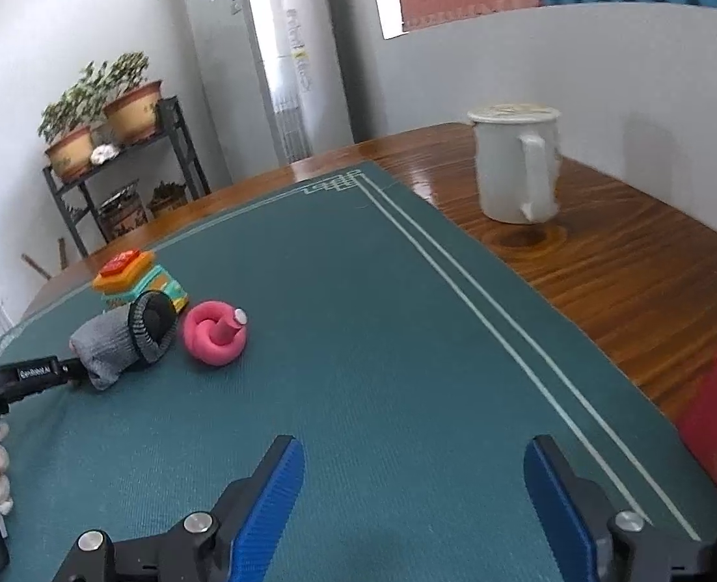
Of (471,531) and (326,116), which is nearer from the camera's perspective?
(471,531)

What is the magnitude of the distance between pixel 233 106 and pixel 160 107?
28.8cm

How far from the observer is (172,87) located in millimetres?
1456

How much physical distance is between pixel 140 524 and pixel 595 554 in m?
0.221

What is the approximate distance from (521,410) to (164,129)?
1532 millimetres

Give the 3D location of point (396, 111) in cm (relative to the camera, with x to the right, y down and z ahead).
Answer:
(10.0, -55.0, 113.1)

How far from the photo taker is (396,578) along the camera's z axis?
4.98 inches

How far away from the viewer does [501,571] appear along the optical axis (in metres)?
0.117

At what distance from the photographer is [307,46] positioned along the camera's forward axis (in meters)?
1.162

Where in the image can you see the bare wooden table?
(617, 259)

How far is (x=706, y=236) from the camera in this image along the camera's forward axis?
0.864 ft

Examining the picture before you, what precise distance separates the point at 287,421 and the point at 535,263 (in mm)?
210

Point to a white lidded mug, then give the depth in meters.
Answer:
(516, 168), 0.306 meters

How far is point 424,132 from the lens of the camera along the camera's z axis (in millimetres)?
724

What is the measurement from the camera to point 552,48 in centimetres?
42.0

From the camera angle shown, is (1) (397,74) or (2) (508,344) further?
(1) (397,74)

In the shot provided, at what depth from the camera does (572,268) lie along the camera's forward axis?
10.53 inches

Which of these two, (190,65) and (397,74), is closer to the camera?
(397,74)

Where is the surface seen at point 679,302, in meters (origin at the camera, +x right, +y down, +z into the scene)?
(0.217, 0.001, 0.208)
